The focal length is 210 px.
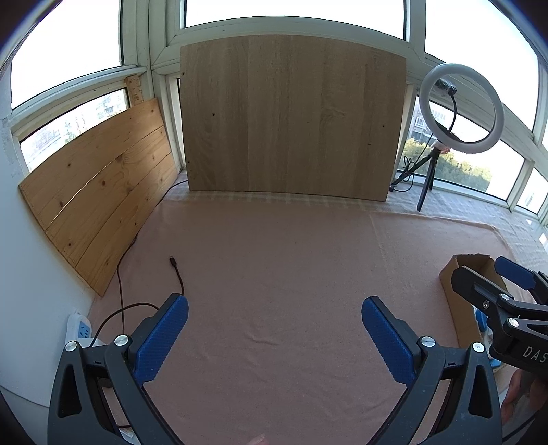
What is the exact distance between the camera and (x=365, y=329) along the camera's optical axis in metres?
0.289

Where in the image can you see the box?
[461,311]

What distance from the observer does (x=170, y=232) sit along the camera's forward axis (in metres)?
0.437

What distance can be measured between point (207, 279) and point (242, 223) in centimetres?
15.5

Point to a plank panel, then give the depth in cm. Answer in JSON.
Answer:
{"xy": [99, 202], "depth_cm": 30.4}

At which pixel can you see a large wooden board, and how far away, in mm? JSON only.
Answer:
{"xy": [291, 123], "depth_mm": 443}

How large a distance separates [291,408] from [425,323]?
0.884ft

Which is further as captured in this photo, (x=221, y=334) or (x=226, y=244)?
(x=226, y=244)

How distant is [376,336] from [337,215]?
42.1cm

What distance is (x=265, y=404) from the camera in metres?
0.213

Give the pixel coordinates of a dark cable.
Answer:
(178,274)

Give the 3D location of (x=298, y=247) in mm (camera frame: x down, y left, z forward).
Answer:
(29, -46, 412)

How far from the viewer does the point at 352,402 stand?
0.682 feet

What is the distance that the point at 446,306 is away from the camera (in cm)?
29.8

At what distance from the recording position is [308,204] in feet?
1.675

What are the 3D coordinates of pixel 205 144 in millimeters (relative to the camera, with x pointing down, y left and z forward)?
(-225, 176, 480)

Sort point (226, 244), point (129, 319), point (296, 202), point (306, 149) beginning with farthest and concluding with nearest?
point (296, 202) > point (306, 149) > point (226, 244) > point (129, 319)

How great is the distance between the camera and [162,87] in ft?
1.386

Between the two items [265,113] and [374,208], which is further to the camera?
[374,208]

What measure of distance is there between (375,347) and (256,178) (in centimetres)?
46.0

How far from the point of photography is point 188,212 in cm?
48.7
